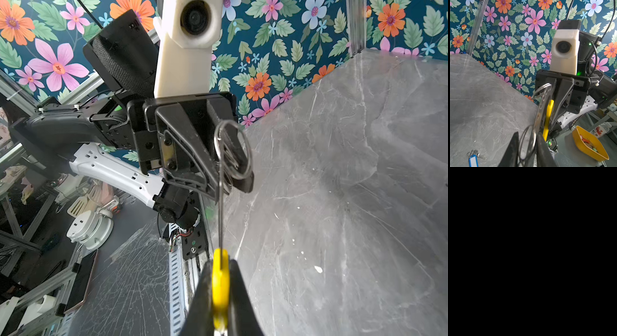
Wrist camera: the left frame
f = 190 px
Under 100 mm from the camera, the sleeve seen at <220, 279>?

yep

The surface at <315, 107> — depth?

about 595 mm

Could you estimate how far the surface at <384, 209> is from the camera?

about 351 mm

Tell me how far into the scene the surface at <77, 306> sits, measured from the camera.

about 550 mm

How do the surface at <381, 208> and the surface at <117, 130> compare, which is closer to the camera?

the surface at <117, 130>

